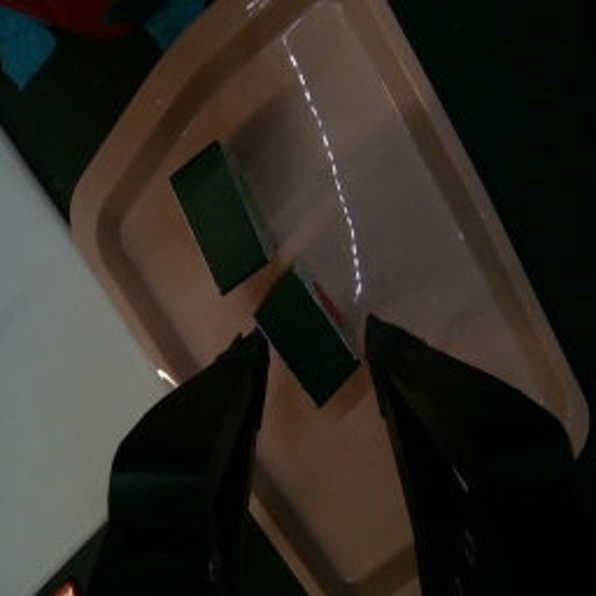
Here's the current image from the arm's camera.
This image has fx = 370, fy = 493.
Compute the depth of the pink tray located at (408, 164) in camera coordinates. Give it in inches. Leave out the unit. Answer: 6.3
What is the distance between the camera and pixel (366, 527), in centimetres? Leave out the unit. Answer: 18.4
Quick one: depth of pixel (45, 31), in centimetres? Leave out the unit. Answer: 15.0
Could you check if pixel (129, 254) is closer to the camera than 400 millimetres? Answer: yes
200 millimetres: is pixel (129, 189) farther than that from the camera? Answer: no
